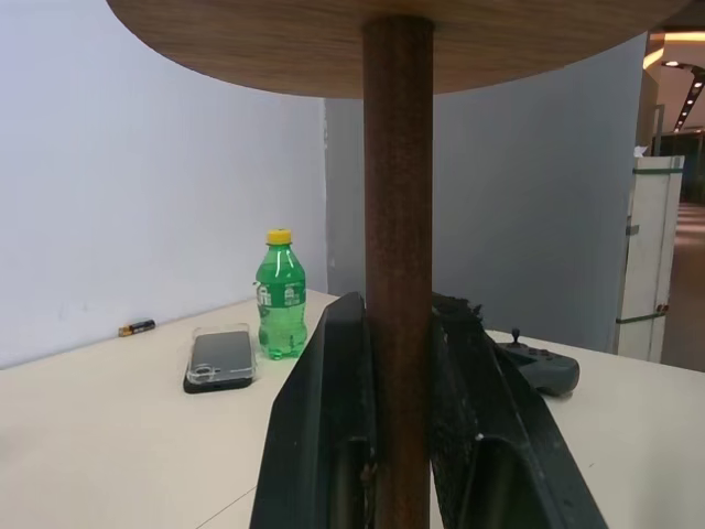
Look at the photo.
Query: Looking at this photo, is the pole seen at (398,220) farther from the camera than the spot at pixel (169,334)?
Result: No
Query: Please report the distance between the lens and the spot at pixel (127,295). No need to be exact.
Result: ~655 millimeters
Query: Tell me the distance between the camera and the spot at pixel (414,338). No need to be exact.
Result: ~78 millimeters
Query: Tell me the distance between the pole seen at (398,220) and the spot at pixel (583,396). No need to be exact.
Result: ~445 millimeters
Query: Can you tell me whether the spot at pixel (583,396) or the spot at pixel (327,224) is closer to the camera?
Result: The spot at pixel (583,396)
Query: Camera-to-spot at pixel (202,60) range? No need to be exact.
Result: ~98 millimeters
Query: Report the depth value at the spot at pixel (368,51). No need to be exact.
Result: ~80 millimeters
